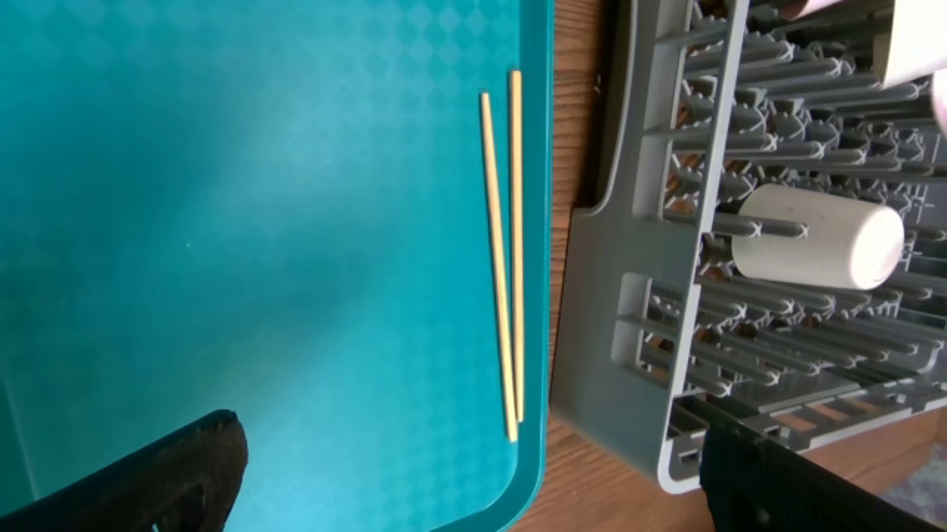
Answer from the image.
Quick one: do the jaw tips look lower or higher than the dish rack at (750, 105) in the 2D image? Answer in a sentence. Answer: The jaw tips are lower in the 2D image.
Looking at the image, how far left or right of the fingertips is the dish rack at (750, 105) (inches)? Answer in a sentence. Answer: Measured sideways from the fingers, the position of the dish rack is 8.6 in right.
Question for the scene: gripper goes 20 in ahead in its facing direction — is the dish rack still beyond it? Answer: no
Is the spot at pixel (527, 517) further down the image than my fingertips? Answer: Yes.
